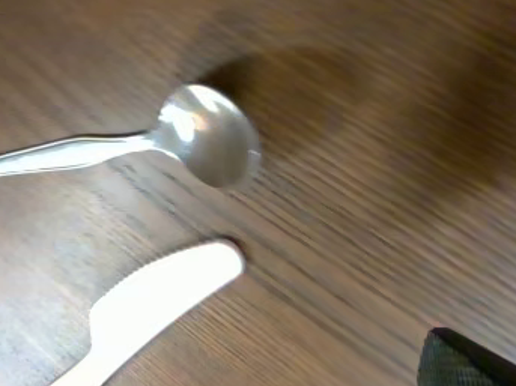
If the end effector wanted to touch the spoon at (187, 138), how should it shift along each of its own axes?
Left by 0.3 centimetres, up by 2.8 centimetres, forward by 4.6 centimetres.

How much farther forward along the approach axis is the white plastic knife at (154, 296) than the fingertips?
5.8 centimetres.

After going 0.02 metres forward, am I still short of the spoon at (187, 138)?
Yep.

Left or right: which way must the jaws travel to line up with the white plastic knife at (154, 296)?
Left.

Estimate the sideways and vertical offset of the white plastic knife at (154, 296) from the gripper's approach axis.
Left by 1.5 centimetres, down by 3.2 centimetres.

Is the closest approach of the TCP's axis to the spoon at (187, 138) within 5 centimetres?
Yep.

